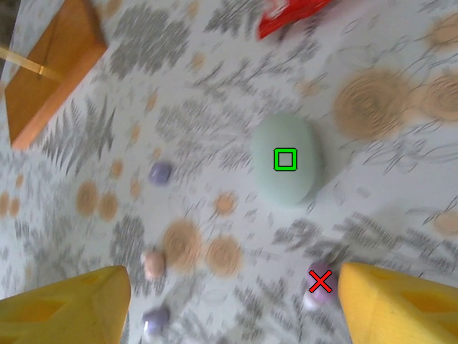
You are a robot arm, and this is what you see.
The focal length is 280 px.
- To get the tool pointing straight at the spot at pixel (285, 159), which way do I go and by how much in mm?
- Needs 32 millimeters right and 8 millimeters up to point at the spot at pixel (285, 159).
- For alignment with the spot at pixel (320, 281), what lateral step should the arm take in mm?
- Looks like 50 millimeters right.
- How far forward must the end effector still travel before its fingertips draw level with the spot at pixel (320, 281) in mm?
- 47 millimeters more.
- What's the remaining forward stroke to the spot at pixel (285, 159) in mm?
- The spot at pixel (285, 159) is 85 millimeters ahead.
